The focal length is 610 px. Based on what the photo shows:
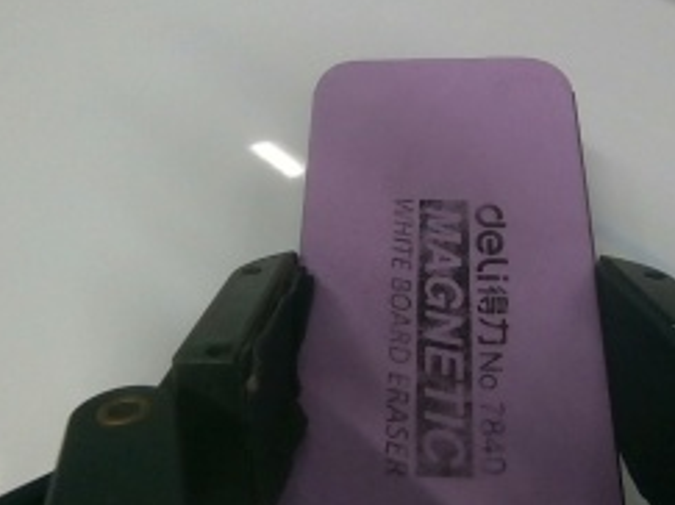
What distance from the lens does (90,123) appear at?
6.12 inches

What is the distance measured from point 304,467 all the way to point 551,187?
0.055m

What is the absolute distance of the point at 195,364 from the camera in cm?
6.5

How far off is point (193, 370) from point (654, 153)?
12.1 cm

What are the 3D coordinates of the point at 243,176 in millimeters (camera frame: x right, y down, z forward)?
(-22, -18, 145)

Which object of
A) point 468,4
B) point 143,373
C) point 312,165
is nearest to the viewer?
point 312,165

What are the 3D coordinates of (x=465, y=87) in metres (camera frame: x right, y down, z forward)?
(0.021, -0.027, 0.100)

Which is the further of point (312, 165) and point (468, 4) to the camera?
point (468, 4)

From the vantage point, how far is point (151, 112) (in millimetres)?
155

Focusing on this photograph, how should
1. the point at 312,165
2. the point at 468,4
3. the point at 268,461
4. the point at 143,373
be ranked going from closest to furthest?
the point at 268,461
the point at 312,165
the point at 143,373
the point at 468,4

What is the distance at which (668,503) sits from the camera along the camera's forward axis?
0.069 meters

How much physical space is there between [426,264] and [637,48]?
10.6 centimetres

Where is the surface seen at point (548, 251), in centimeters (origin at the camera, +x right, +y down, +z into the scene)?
(3.1, 0.0, 8.6)

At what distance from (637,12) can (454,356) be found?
0.412 feet

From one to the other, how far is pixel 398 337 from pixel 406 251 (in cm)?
1.3

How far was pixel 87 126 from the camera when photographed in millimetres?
155

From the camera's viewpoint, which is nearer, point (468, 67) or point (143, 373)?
point (468, 67)

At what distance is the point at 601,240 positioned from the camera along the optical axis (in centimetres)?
13.0

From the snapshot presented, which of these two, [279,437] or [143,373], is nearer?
[279,437]

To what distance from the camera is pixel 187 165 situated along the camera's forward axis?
0.485 ft

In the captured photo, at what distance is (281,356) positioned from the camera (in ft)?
0.254

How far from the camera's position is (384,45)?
15.8 centimetres

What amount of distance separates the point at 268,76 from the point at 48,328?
0.079m
